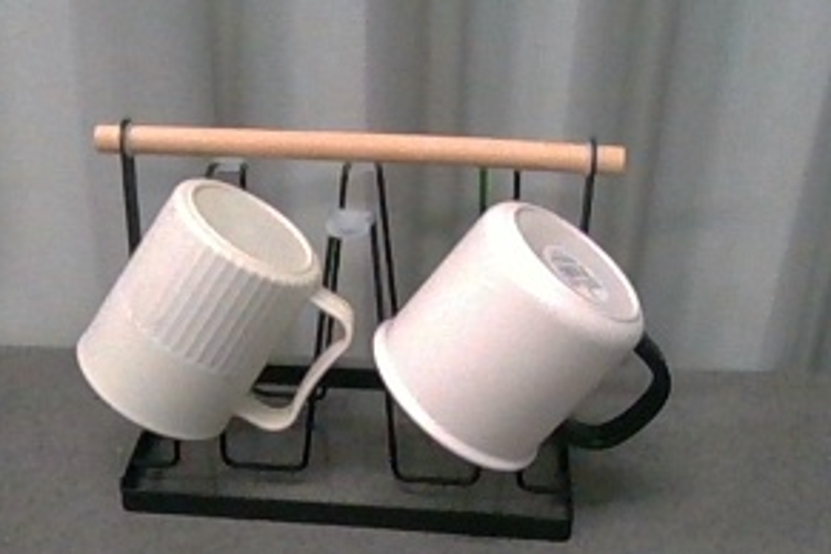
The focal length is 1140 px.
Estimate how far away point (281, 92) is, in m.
0.647
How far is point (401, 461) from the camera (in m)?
0.605
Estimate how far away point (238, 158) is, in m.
0.572
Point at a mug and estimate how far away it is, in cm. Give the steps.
Location: (529, 315)
Endpoints: (441, 443), (619, 265)
Size in pixels = √((619 - 441)² + (443 - 265)²) = 252 px
True size ≈ 11.2 cm
Depth = focal length · true size / size in pixels = 1140 · 11.2 / 252 = 50.7 cm
